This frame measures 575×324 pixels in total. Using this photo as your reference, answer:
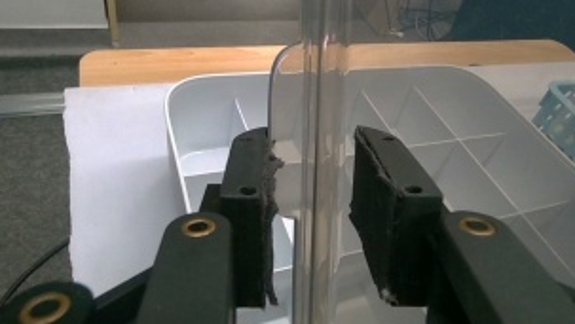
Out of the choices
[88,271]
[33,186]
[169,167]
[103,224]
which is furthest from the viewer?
[33,186]

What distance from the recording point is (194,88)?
0.314 m

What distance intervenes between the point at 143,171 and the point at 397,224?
0.299m

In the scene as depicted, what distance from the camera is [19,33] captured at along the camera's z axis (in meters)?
1.297

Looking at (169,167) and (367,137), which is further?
(169,167)

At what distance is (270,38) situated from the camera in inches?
64.57

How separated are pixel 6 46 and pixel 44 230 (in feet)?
2.382

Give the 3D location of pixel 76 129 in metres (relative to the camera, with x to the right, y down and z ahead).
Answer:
(-0.187, -0.029, 0.356)

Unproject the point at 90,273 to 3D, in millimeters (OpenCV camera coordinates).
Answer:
(-133, 75, 276)

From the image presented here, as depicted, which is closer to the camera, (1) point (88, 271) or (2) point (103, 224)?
(1) point (88, 271)

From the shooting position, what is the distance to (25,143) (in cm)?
108.9

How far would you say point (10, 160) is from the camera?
104.5 cm

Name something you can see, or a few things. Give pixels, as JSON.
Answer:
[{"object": "box", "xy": [477, 139]}]

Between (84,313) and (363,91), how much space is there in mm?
129

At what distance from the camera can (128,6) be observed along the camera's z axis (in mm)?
1586

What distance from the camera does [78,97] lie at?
38.2cm

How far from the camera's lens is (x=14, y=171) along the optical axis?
1026mm
